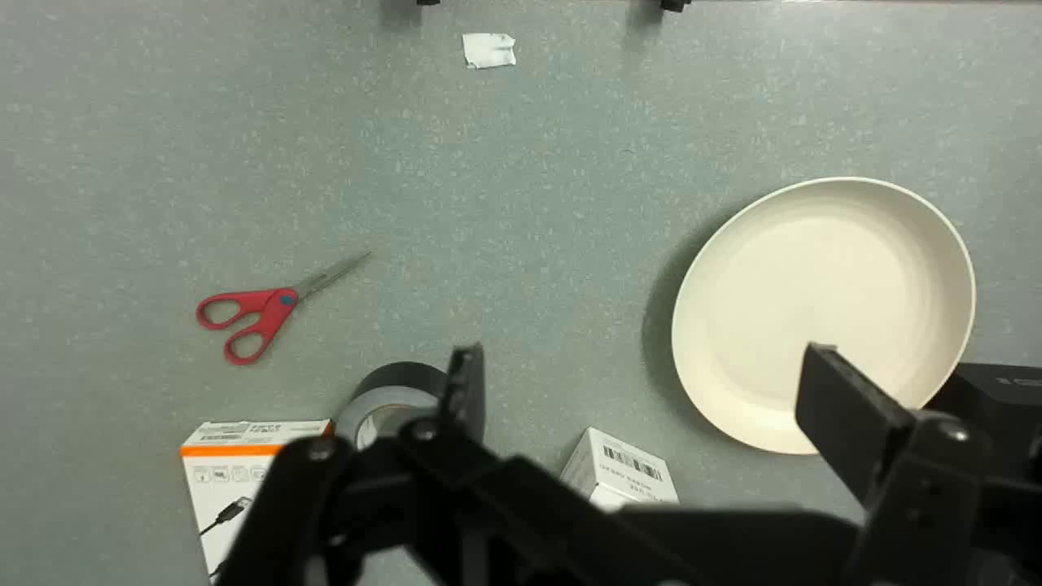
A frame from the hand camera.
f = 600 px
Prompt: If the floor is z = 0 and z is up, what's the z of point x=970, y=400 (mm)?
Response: 57 millimeters

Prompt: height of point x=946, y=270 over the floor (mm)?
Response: 24 millimeters

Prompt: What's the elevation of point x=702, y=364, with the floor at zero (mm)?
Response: 16 millimeters

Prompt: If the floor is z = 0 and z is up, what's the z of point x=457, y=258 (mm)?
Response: 0 millimeters

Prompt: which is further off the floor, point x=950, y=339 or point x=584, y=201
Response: point x=950, y=339

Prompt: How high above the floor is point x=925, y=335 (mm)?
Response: 16 millimeters

